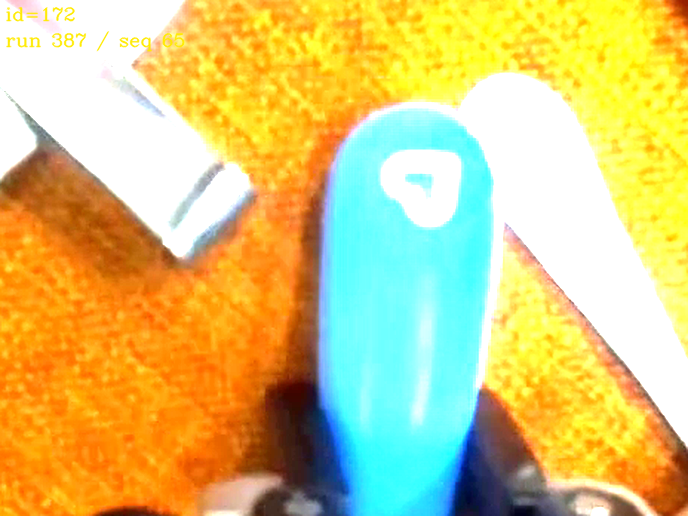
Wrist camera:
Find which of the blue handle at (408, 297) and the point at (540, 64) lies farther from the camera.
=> The point at (540, 64) is deeper.
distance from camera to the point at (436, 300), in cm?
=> Close to 14.4 centimetres.
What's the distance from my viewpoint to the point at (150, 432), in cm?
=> Its depth is about 16.7 centimetres.
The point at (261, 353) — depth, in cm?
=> About 17.2 centimetres from the camera.
